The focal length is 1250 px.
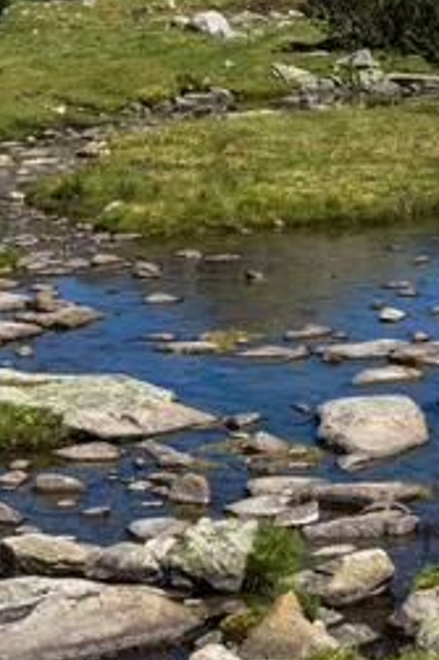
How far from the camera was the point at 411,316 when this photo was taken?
25601 mm

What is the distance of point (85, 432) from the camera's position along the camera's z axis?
62.9ft

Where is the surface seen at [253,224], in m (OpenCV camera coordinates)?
(0.95, -2.92, 34.58)

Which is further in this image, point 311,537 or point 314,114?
point 314,114

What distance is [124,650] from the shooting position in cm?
1328

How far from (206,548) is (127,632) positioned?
1.53m

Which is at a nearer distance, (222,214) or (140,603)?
(140,603)

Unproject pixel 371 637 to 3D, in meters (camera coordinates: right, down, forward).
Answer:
(1.51, 3.05, 13.18)

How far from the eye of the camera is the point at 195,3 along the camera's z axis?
77.3 m

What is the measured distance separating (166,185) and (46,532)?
70.2ft

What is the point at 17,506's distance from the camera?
1692cm

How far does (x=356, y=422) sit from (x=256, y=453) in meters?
1.67

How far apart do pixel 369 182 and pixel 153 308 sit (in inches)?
495

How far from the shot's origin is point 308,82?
57.4m

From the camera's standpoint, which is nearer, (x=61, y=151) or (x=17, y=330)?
(x=17, y=330)

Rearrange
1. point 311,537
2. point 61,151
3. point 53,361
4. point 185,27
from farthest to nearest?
point 185,27, point 61,151, point 53,361, point 311,537

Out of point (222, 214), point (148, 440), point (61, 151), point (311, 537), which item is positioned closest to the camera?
point (311, 537)

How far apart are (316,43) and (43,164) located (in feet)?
92.2

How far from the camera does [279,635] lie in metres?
12.8

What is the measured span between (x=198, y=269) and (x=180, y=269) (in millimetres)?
447

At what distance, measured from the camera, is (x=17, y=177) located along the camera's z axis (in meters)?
40.5

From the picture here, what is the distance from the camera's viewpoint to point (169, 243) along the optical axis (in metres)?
33.0

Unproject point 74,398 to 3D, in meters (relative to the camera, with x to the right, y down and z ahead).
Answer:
(-2.29, 1.07, 19.95)
